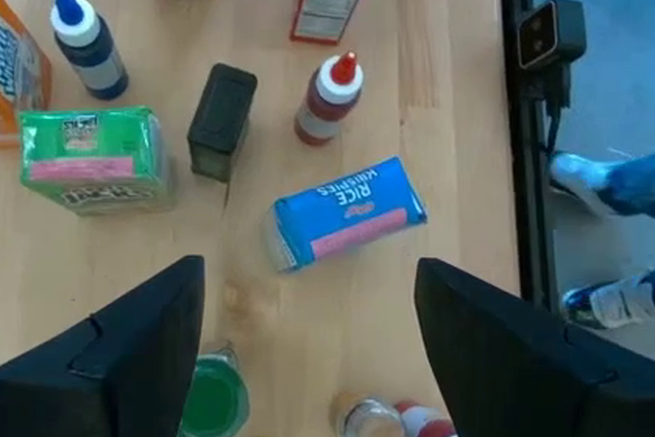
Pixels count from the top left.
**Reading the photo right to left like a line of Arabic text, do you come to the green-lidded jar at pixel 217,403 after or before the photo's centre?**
After

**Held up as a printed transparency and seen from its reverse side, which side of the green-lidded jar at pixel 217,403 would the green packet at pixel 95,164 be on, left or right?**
Right

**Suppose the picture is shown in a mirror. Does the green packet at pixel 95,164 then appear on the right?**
Yes

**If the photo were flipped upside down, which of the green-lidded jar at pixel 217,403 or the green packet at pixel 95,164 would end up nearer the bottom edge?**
The green packet

